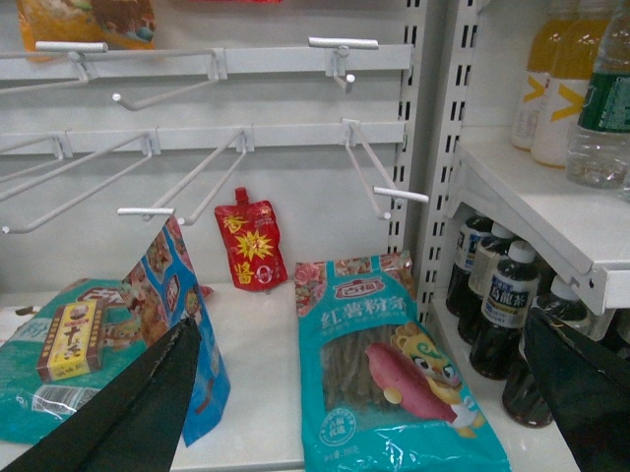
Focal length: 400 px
**Which one is closer up, the spot at (166, 428) or the spot at (288, 27)?**
The spot at (166, 428)

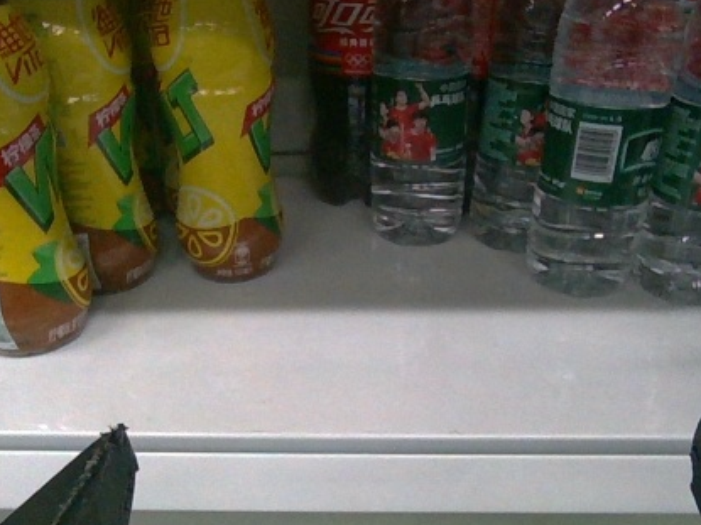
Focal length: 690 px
**Which one is closer up, the spot at (17, 0) or the dark cola bottle at (343, 56)?**
The spot at (17, 0)

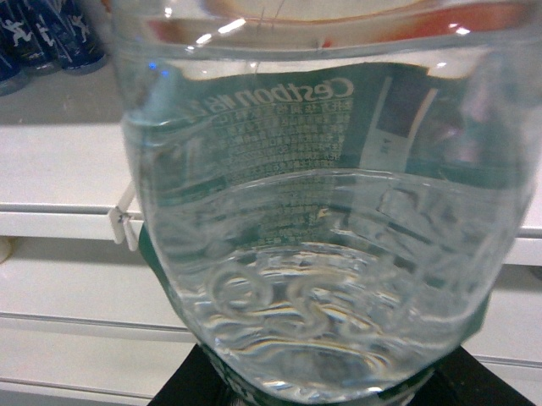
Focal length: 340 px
**Which one is closer up, the spot at (214, 390) or the spot at (117, 315)?**
The spot at (214, 390)

